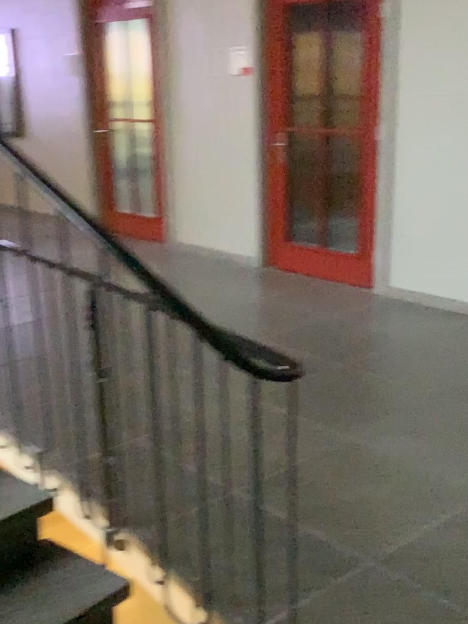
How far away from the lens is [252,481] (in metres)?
2.57

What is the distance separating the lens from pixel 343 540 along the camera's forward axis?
2.82 m

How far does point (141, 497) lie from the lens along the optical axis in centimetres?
308

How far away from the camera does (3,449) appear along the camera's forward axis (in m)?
3.68

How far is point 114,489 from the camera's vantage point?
10.1 feet

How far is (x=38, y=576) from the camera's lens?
86.3 inches

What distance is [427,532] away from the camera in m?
2.85

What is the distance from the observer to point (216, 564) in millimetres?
2661

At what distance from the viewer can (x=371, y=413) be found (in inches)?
152
